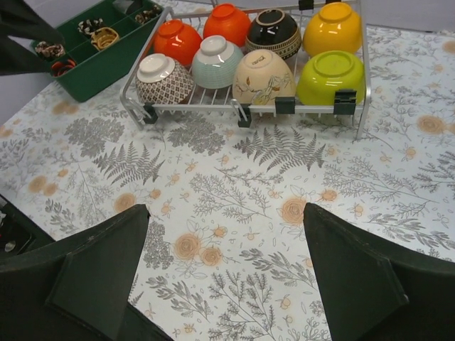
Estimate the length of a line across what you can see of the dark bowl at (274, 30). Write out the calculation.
True size ≈ 9.6 cm
Edges: (250, 27), (301, 38)
Size in the image = √((301 - 250)² + (38 - 27)²) = 52 px
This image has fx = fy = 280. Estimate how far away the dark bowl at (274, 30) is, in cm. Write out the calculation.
Depth = focal length · true size / size in the image = 280 · 9.6 / 52 = 51.7 cm
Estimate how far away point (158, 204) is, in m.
0.471
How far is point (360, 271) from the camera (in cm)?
8.5
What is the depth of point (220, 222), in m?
0.431
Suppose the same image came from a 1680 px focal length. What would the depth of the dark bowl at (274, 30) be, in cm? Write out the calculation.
Depth = focal length · true size / size in the image = 1680 · 9.6 / 52 = 310.2 cm
